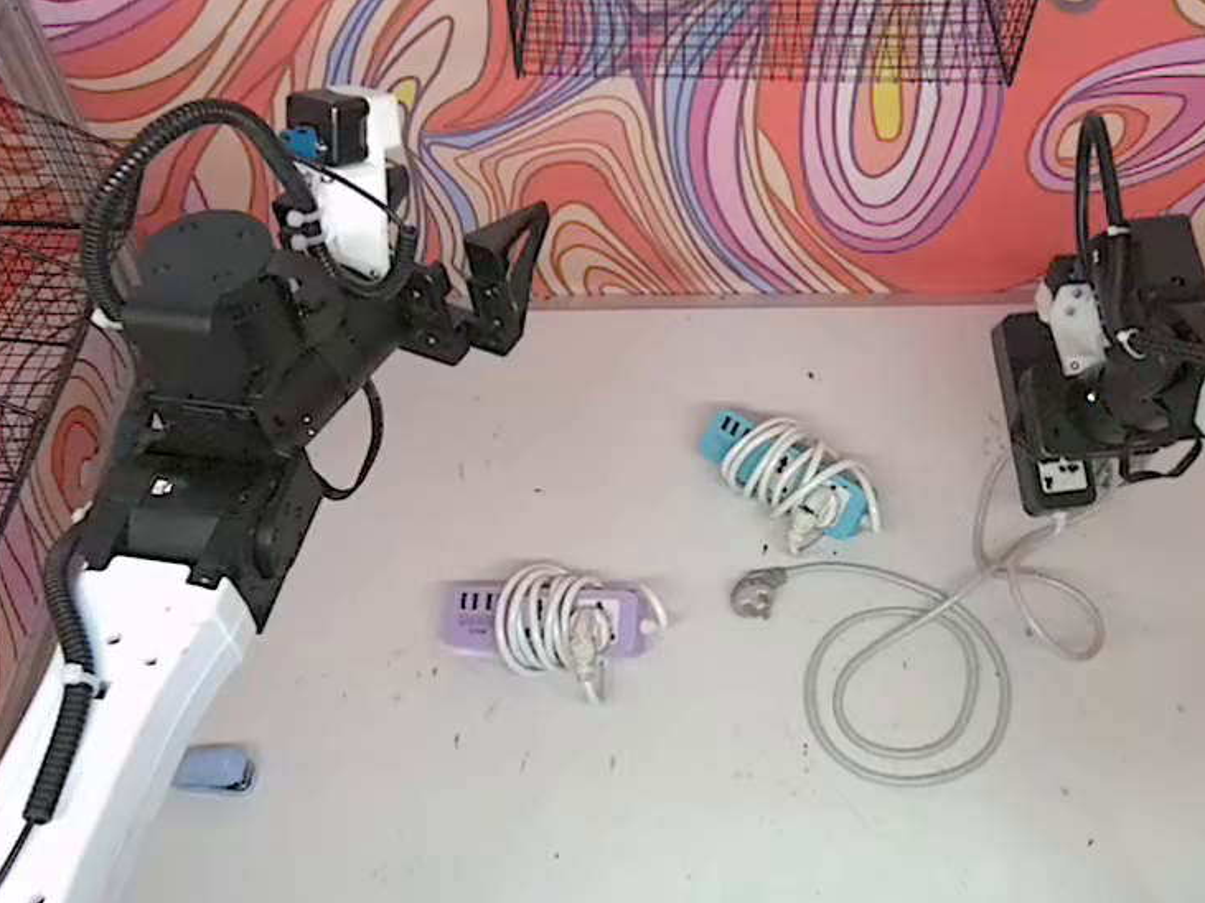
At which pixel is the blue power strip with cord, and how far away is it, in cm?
(820, 498), 99.7 cm
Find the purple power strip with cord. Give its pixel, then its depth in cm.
(549, 620), 92.0 cm
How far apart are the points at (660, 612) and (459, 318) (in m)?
0.365
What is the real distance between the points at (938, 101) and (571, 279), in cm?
40.2
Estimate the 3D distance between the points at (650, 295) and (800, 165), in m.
0.214
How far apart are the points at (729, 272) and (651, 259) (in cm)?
8.2
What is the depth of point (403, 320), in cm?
62.1
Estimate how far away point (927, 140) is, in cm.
113.1
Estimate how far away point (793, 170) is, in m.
1.153
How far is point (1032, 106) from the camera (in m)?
1.105
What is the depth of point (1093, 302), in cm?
77.3
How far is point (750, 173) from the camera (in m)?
1.154
